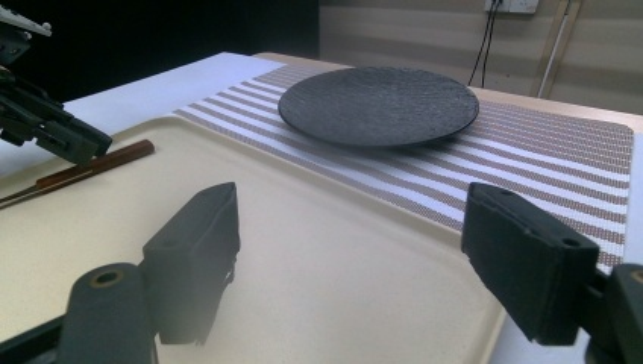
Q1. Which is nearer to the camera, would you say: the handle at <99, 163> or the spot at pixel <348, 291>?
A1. The spot at pixel <348, 291>.

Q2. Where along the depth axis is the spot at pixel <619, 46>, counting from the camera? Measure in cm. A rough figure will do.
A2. 108 cm.

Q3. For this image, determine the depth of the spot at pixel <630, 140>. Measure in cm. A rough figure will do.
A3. 29 cm.

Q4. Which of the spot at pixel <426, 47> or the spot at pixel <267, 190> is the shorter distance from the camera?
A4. The spot at pixel <267, 190>.

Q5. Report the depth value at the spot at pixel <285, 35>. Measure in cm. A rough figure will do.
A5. 119 cm.

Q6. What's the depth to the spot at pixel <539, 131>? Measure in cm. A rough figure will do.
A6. 32 cm.

